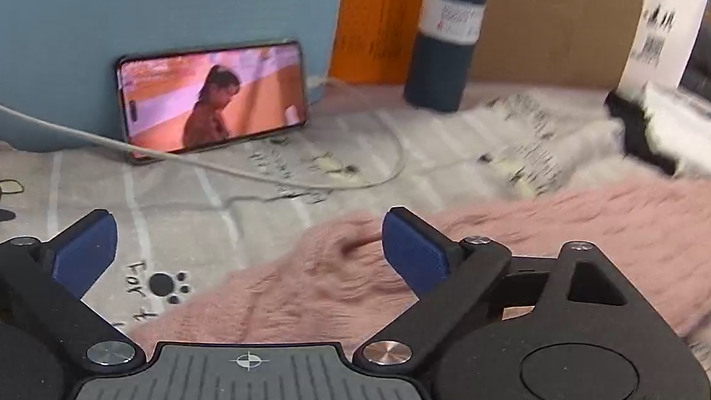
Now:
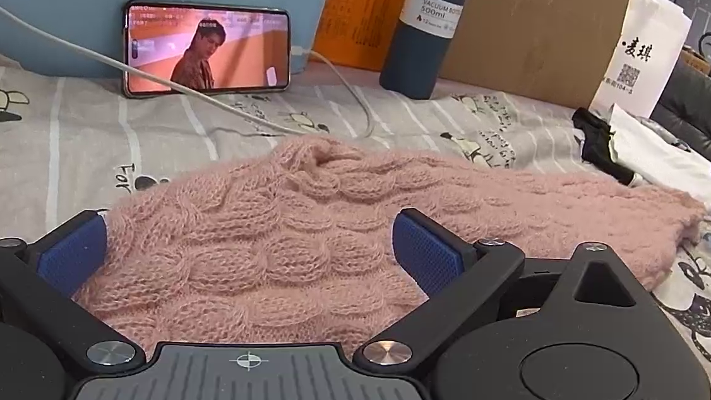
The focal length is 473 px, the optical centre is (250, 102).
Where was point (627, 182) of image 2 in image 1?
[671, 174]
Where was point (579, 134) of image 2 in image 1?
[618, 126]
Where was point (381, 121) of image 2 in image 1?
[413, 148]
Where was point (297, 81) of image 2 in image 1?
[317, 113]
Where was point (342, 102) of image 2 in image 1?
[369, 131]
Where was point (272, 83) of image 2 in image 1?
[291, 122]
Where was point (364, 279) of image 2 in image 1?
hidden
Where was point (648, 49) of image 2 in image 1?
[671, 16]
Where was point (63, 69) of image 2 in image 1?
[58, 143]
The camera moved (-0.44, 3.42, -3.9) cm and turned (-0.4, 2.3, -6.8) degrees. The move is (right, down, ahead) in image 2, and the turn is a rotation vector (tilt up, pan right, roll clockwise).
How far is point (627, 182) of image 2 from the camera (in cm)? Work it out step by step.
In image 1: (671, 174)
Lens distortion: too large to triangulate
Depth by eye ≈ 41.1 cm
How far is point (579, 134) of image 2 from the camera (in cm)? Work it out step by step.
In image 1: (618, 126)
Lens distortion: too large to triangulate
Depth by eye ≈ 48.4 cm
